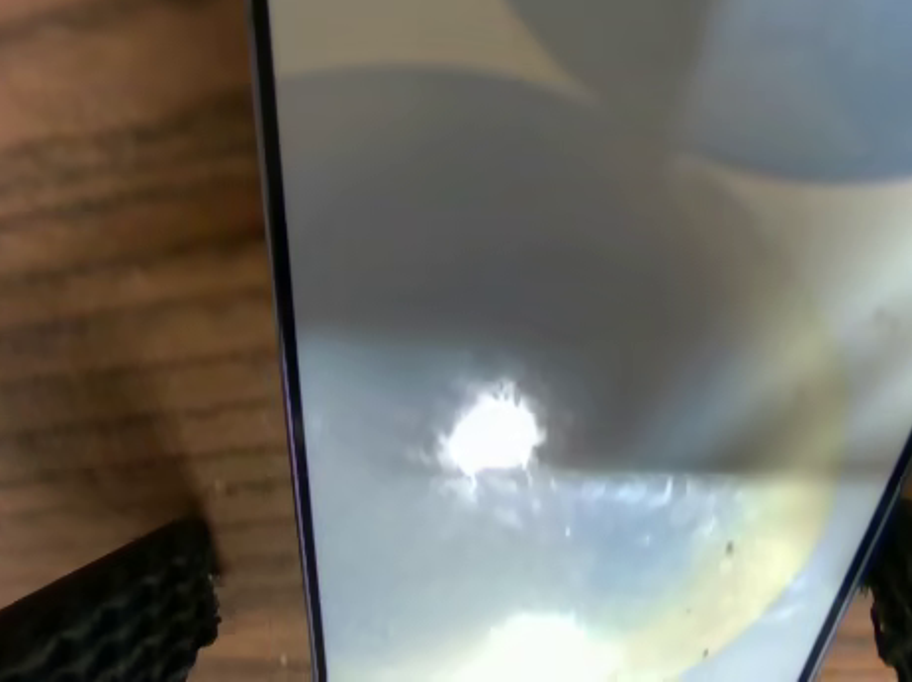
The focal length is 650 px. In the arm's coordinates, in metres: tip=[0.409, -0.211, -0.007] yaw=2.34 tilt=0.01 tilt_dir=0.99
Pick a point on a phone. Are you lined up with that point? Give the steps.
Phone: at (560, 633)
Going straight down, the gripper lands at: (515, 554)
Offset right in the image ≈ 0.007 m
Offset up in the image ≈ -0.010 m
Image right, in the arm's axes = (cos(yaw), sin(yaw)) = (cos(2.34), sin(2.34)) = (-0.696, 0.718)
Image up, in the arm's axes = (-sin(yaw), cos(yaw)) = (-0.718, -0.696)
Move = offset right × image right + offset up × image up = 0.007 × (-0.696, 0.718) + (-0.010) × (-0.718, -0.696) = (0.002, 0.012) m
Target = tip + move = (0.409, -0.211) + (0.002, 0.012) = (0.411, -0.199) m
Distance to move = √(0.002² + 0.012²) = 0.012 m
Lined up (within 0.02 m)? 0.012 < 0.02, so yes
